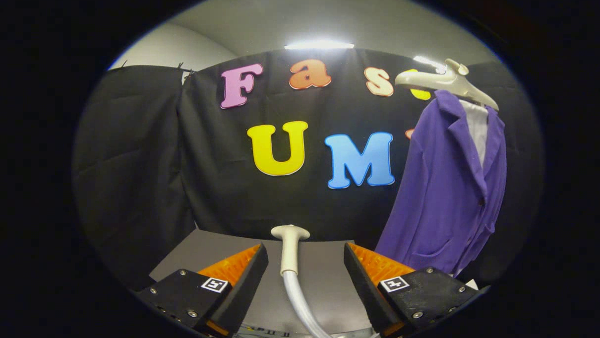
| the grey worktop located at (x=326, y=276) camera distance | 26.7cm |
| line length the spot at (x=215, y=156) to the grey worktop located at (x=326, y=276) | 81.6cm |
| the spot at (x=431, y=222) depth (from camera) | 22.1cm |
| depth to the spot at (x=323, y=246) | 36.8cm |
| the spot at (x=269, y=270)–the spot at (x=427, y=117) distance | 49.7cm |
| depth at the spot at (x=431, y=217) | 22.1cm |
| distance between the spot at (x=314, y=62) and the spot at (x=431, y=222) | 99.4cm |
| the spot at (x=269, y=270) distance from lens | 29.9cm |
